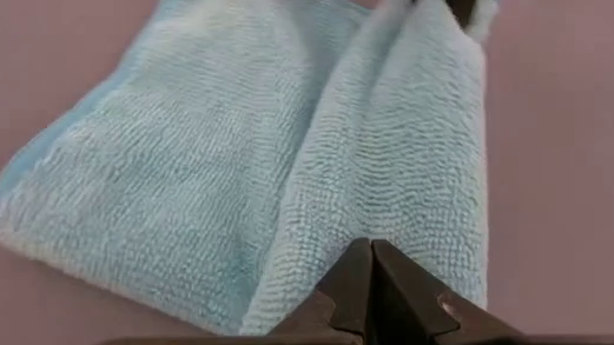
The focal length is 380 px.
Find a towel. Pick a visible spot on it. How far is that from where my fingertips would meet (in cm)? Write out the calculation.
Where the fingertips would meet: at (368, 260), depth ≈ 11.0 cm
Towel: at (274, 138), depth ≈ 13.9 cm
Forward = object depth - fingertip depth = 13.9 - 11.0 = 2.9 cm
Right of the fingertips ≈ -3.2 cm
Down from the fingertips ≈ -3.9 cm
Straight-line distance = √(forward² + right² + down²) = √(2.9² + (-3.2)² + (-3.9)²) = 5.8 cm
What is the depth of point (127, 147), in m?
0.126
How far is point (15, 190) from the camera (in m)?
0.110
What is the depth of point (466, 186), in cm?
10.8
